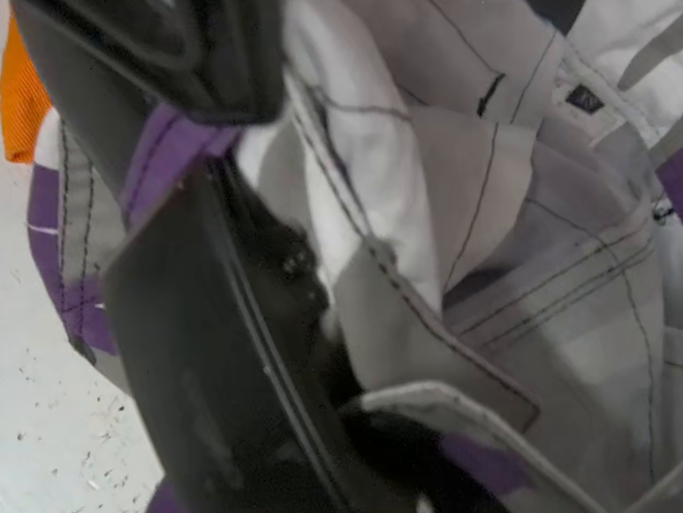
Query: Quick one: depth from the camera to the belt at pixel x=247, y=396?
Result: 8.4 cm.
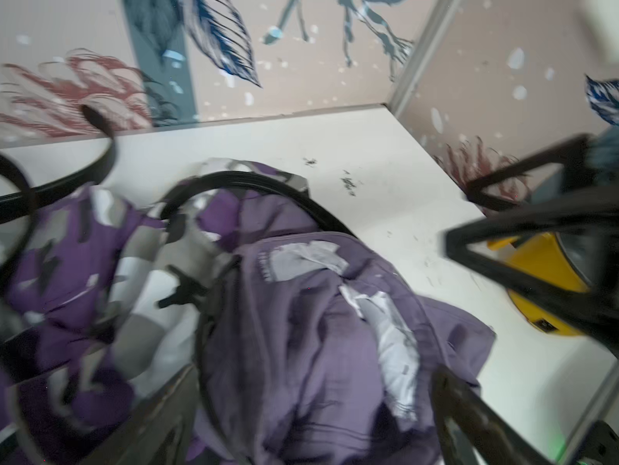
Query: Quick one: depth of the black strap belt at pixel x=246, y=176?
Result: 36.2 cm.
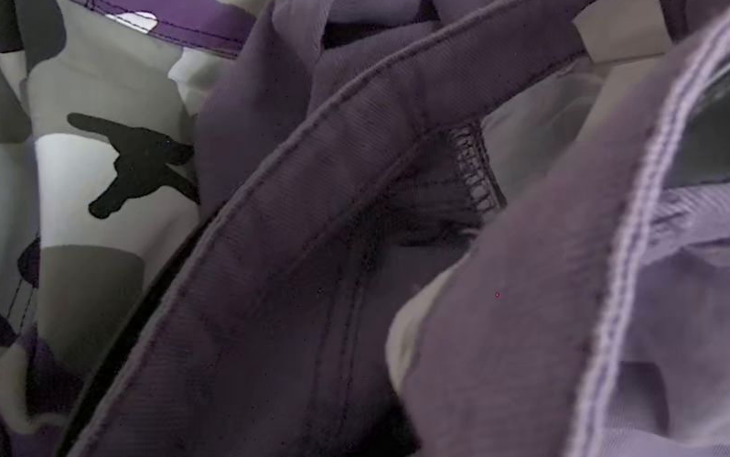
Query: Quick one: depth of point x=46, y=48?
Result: 27.9 cm.
